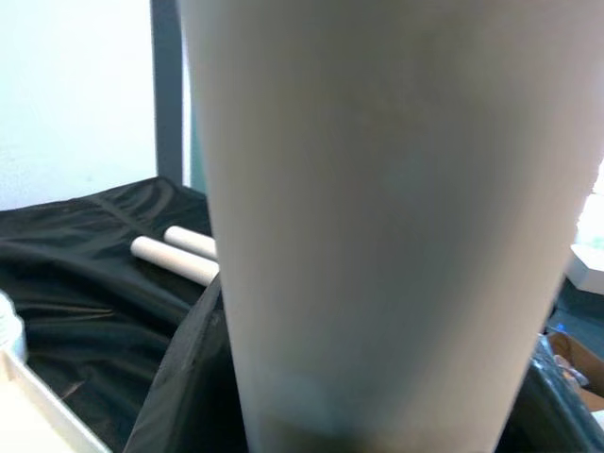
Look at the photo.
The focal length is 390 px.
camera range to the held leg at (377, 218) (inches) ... 1.9
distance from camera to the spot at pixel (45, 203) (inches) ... 22.4
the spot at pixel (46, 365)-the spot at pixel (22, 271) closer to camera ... spot at pixel (46, 365)
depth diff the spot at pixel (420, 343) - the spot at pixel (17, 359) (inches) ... -8.6
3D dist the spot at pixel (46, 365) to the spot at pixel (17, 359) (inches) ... 1.0
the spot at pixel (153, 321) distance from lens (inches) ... 14.4
